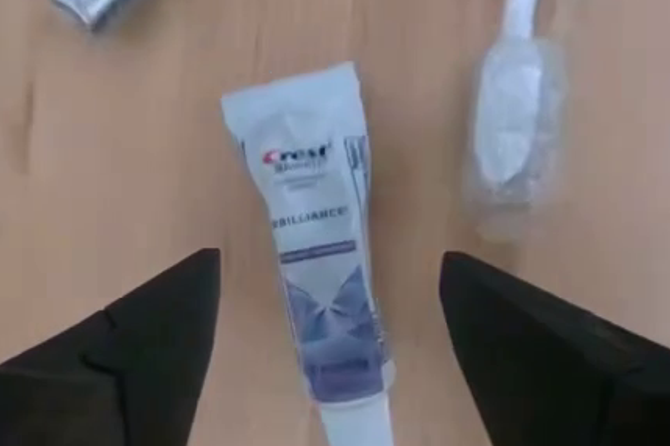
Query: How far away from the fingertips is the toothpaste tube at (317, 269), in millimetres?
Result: approximately 8 millimetres
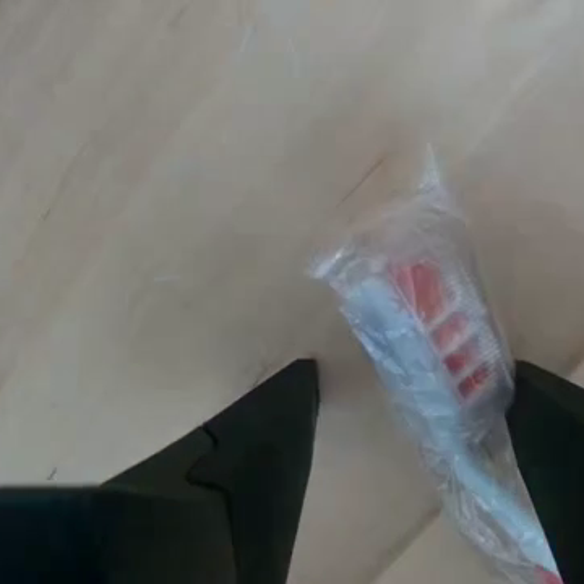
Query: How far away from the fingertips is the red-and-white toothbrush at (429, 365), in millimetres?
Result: approximately 15 millimetres
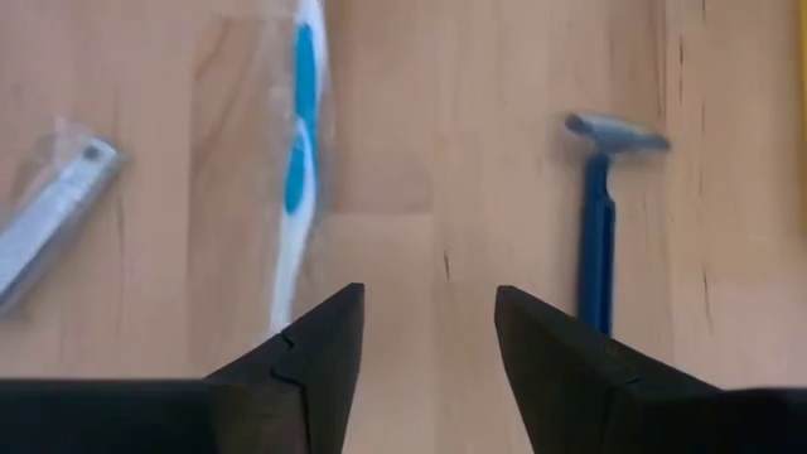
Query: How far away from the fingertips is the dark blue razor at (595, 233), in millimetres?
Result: approximately 76 millimetres
